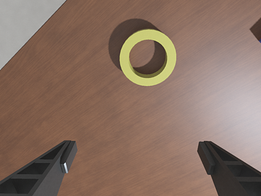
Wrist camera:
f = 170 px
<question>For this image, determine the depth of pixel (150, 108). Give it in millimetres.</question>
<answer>407 millimetres</answer>
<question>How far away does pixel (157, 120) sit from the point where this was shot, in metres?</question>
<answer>0.421 metres</answer>
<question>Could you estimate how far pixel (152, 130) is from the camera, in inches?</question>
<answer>17.1 inches</answer>
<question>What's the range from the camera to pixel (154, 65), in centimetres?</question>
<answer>36.0 centimetres</answer>
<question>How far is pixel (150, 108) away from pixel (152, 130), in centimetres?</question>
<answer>6.3 centimetres</answer>
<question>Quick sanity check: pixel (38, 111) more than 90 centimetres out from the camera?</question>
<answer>No</answer>
